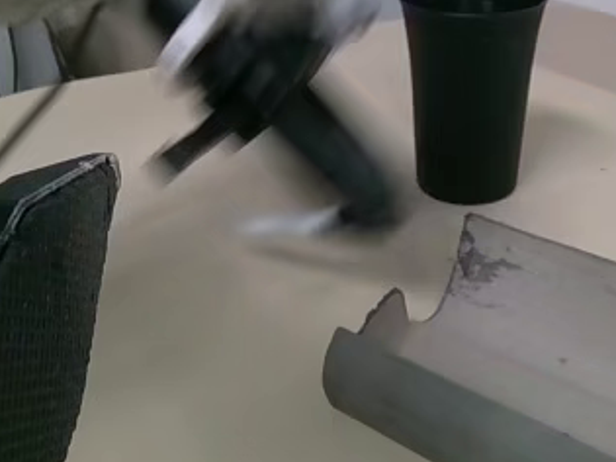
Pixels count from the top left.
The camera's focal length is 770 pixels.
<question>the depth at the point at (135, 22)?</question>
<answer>0.319 m</answer>
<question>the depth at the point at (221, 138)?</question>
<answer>0.329 m</answer>
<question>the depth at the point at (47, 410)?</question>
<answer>0.077 m</answer>
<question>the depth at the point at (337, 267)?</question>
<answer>0.397 m</answer>
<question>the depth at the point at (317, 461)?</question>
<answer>0.290 m</answer>
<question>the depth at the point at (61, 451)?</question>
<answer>0.081 m</answer>
